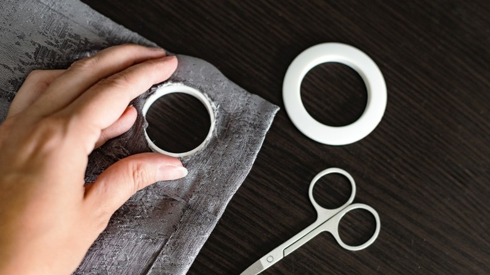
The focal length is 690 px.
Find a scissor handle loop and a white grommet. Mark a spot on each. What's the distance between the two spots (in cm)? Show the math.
Scissor handle loop: at (338, 220), depth: about 37.0 cm
White grommet: at (350, 61), depth: about 38.9 cm
Gap across the image: about 8.8 cm
Depth gap = 38.9 - 37.0 = 1.9 cm
Total distance = sqrt(gap across the image^2 + depth gap^2) = sqrt(8.8^2 + 1.9^2) = 9.0 cm
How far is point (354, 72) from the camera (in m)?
0.394
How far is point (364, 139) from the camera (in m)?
0.384
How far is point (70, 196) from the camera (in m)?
0.318
